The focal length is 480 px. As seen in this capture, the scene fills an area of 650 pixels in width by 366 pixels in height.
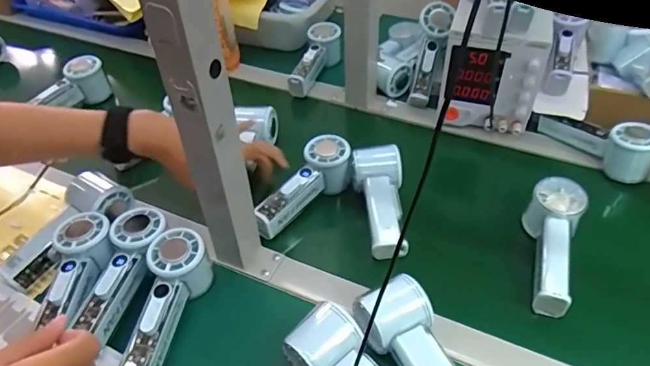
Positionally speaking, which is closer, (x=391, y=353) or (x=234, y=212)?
(x=391, y=353)

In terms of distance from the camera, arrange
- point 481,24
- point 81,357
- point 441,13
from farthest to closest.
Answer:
1. point 441,13
2. point 481,24
3. point 81,357

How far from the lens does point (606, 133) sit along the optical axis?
636 mm

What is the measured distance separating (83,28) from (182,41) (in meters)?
0.941

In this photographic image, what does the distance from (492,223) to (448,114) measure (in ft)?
0.692

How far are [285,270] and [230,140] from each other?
178mm

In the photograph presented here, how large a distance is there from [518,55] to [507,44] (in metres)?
0.020

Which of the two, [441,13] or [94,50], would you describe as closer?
[441,13]

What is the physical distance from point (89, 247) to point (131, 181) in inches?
8.75

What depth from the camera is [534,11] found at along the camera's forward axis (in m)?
0.590

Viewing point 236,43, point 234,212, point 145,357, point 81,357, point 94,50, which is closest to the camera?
point 81,357

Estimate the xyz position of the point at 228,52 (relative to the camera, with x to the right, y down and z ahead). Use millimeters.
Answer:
(-170, -230, 853)

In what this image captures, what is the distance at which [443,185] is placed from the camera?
79.2 centimetres

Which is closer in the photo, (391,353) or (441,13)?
(391,353)

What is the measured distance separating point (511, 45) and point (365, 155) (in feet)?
0.767

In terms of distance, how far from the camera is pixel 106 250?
515mm

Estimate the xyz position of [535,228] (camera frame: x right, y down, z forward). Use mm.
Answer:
(246, 53, 561)

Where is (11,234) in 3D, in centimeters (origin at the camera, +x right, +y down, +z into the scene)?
(-38.2, 6.3, 59.1)

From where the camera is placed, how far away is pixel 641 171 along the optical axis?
24.36 inches

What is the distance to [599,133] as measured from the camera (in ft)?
2.116

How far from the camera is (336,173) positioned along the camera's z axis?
613 millimetres

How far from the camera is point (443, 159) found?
0.778 metres

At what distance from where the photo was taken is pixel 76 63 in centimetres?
80.5
